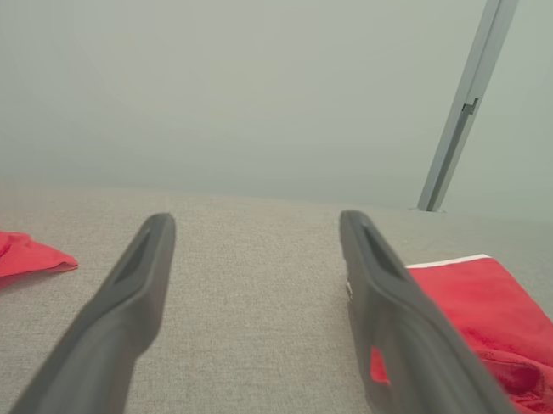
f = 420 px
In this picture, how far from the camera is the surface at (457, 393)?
About 2.4 in
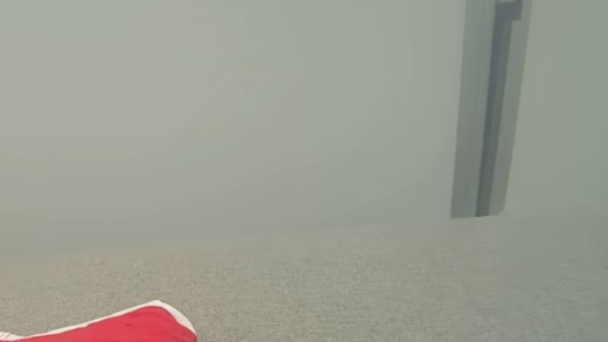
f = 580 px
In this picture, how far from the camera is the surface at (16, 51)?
About 28.3 in
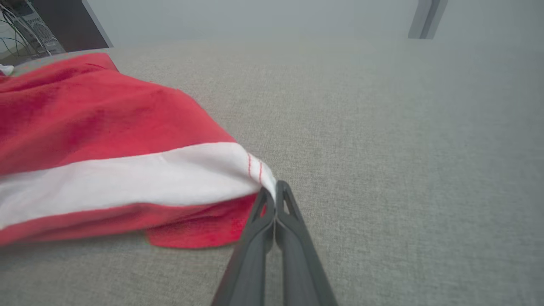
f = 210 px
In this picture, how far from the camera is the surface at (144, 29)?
About 25.9 in
